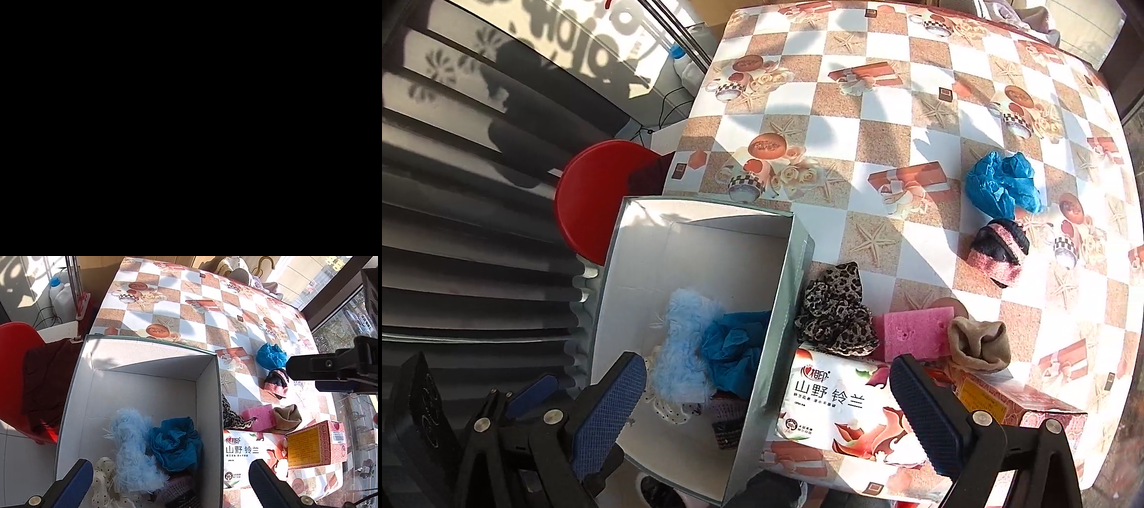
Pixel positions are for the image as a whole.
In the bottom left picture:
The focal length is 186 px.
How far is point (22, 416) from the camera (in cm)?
48.1
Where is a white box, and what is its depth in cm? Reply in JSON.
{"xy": [207, 413], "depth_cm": 29.3}
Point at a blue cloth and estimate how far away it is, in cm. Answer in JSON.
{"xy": [176, 445], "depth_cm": 26.4}
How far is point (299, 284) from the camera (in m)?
2.369
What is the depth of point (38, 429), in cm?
51.2
